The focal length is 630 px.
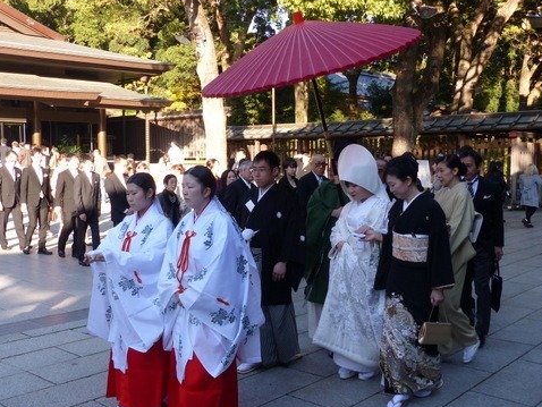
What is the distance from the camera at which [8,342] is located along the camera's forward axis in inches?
209

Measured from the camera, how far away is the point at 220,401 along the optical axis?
3414mm

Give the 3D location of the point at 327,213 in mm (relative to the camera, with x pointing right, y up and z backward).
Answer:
(446, -81, -4992)

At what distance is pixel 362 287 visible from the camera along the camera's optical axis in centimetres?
438

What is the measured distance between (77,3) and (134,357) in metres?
14.9

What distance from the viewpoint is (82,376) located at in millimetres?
4529

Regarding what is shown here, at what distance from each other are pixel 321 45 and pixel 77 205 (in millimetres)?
5986

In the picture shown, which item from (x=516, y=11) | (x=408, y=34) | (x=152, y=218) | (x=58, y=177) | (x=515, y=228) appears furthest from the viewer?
(x=516, y=11)

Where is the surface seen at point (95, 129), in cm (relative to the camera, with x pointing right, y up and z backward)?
(-601, 252, -2178)

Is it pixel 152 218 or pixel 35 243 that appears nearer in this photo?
pixel 152 218

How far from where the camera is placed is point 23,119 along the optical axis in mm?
19353

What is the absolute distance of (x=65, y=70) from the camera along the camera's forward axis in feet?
70.4

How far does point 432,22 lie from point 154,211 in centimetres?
1565

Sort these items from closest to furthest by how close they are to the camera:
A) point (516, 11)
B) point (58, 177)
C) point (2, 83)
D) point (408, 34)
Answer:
point (408, 34) → point (58, 177) → point (2, 83) → point (516, 11)

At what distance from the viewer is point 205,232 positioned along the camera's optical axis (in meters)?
3.48

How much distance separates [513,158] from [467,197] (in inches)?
531

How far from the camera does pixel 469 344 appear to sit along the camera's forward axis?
462 centimetres

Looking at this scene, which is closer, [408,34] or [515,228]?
[408,34]

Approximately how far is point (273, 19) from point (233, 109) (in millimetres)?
12746

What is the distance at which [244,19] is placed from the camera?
72.0 feet

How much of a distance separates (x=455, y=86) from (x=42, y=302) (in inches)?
761

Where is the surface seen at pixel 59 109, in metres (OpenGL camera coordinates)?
(-6.83, 3.04, -20.56)

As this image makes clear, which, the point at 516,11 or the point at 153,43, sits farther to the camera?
the point at 153,43
